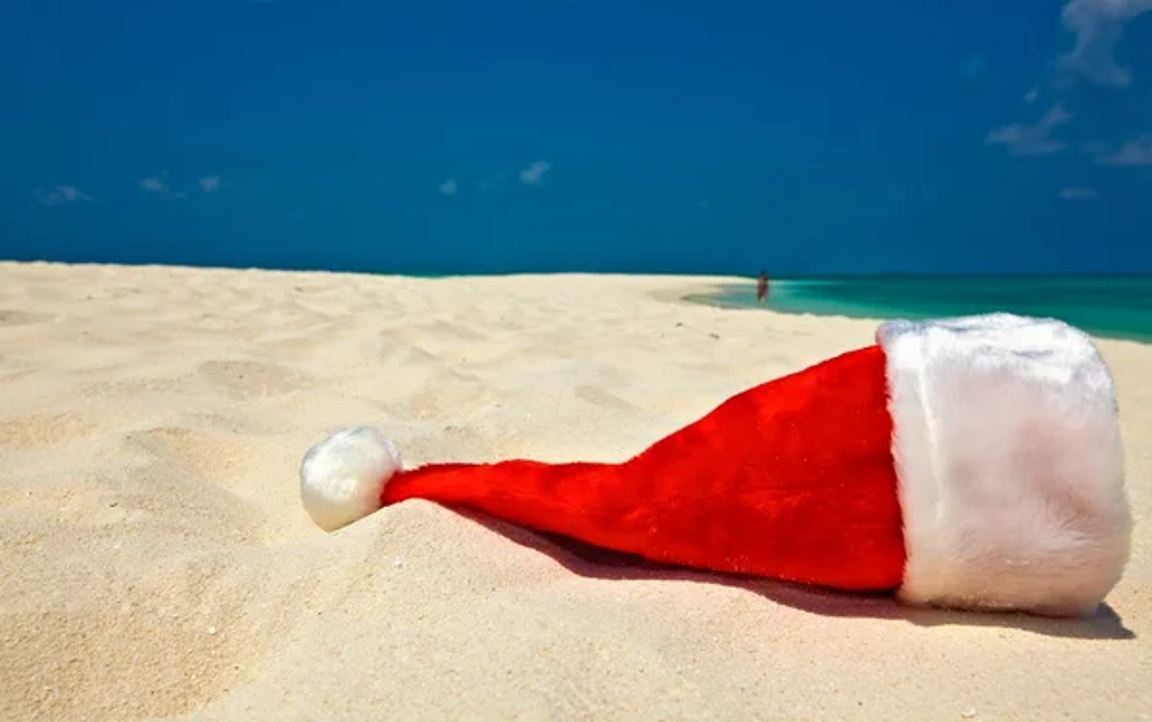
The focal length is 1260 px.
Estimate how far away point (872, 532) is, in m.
0.613
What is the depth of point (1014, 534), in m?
0.594
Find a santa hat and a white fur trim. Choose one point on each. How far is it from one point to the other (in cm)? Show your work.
Santa hat: at (838, 475), depth ≈ 62.4 cm
White fur trim: at (1005, 463), depth ≈ 59.2 cm
Offset across the image ≈ 7.2 cm
Depth offset = 62.4 − 59.2 = 3.2 cm
Distance = √(offset across the image² + depth offset²) = √(7.2² + 3.2²) = 7.9 cm
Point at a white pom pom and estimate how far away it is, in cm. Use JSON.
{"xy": [346, 477], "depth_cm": 73.9}
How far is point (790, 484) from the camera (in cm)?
63.2
